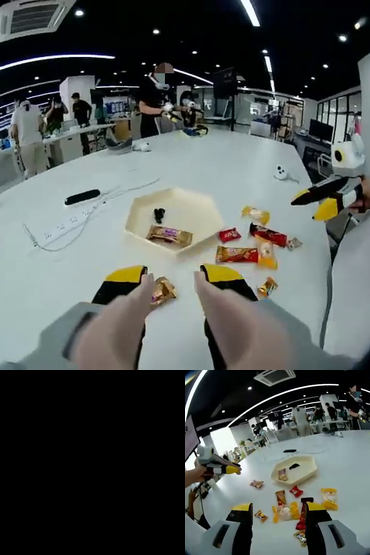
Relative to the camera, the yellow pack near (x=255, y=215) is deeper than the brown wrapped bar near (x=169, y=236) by 77 mm.
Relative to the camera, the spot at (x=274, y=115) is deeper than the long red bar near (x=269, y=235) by 4066 mm.
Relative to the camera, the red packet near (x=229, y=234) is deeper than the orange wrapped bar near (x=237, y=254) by 50 mm.
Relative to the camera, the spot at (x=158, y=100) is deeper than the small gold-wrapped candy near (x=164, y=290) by 1190 mm.
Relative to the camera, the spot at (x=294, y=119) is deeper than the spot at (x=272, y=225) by 3893 mm.
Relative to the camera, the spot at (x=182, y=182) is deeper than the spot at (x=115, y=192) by 75 mm.
